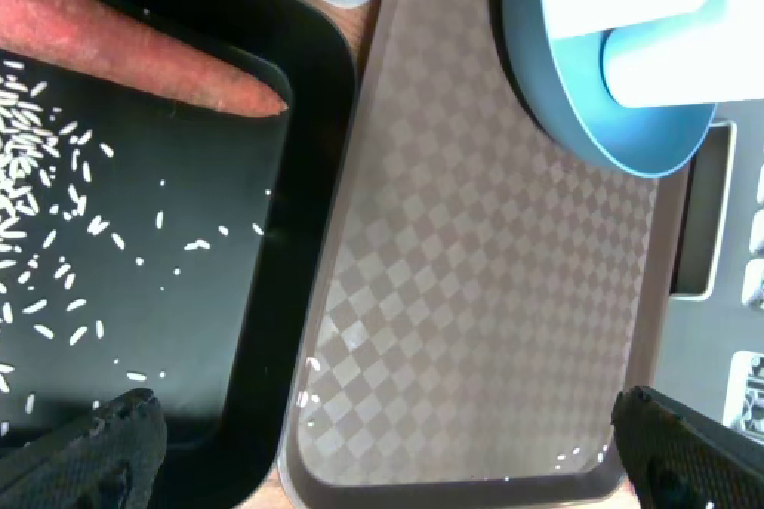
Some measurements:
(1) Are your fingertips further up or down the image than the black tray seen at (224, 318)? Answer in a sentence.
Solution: In the image, the fingertips appear further down.
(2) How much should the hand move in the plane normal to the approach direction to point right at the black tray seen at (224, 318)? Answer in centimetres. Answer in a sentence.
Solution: The gripper should go 6.6 cm to the left and 4.2 cm down.
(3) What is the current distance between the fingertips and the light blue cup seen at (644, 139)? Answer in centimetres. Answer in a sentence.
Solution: The Euclidean distance from the gripper fingertips to the light blue cup seen at (644, 139) is 31.1 cm.
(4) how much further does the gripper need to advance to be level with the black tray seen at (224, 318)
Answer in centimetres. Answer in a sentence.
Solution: To be level with the black tray seen at (224, 318), the gripper must still advance 9.3 cm.
